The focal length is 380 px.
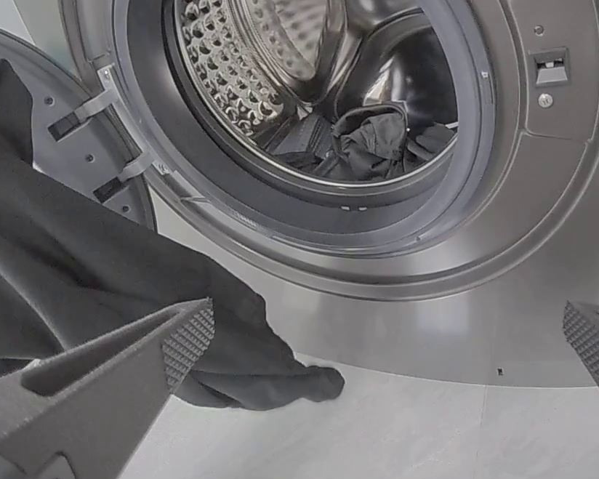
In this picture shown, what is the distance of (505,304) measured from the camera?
1.051ft

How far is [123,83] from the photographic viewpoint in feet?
1.124

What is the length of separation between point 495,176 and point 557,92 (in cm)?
7.5

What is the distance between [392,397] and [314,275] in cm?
22.7

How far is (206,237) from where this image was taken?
47.5cm

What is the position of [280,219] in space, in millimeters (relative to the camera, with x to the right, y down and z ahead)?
(-19, -20, 388)

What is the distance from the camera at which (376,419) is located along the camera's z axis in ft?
1.644

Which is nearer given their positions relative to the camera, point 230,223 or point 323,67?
point 230,223

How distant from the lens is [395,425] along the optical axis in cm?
48.4

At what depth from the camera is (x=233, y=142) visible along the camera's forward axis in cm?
42.2

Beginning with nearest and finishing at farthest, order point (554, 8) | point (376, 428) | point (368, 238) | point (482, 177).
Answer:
point (554, 8) → point (482, 177) → point (368, 238) → point (376, 428)

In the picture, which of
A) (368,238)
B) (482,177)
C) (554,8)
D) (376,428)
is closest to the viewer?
(554,8)

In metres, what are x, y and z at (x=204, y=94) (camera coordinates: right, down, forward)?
(-0.110, -0.154, 0.402)

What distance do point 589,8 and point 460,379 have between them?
470 millimetres

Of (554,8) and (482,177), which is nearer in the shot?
(554,8)

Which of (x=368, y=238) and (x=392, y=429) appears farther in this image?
(x=392, y=429)

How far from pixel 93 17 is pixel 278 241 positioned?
28.8cm

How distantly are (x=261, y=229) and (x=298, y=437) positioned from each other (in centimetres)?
31.0

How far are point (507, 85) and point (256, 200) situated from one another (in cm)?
28.1

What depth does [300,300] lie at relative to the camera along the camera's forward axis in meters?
0.485

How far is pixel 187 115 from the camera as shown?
38.7 cm

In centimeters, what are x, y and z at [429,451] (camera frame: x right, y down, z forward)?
(14.4, 26.8, 44.3)

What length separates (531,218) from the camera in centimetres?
24.2
